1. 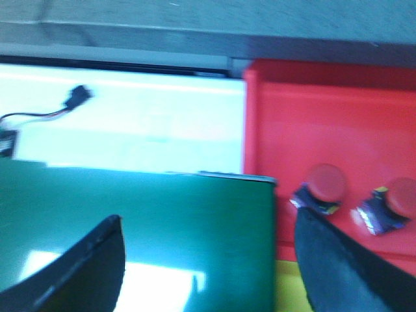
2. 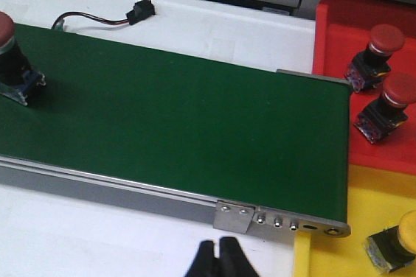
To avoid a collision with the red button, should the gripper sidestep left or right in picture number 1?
Left
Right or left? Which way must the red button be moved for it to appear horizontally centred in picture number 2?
Left
